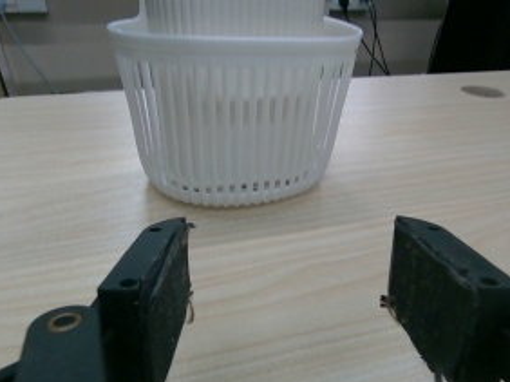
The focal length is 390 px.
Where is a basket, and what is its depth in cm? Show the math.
Position in the image: (234, 116)
Endpoints: (127, 103), (344, 103)
Size in the image = 344 - 127 = 217 px
Physical size ≈ 12.3 cm
Depth = focal length · physical size / size in the image = 390 · 12.3 / 217 = 22.1 cm
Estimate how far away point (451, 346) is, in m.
0.076
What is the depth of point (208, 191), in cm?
22.7
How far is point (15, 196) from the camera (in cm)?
24.1
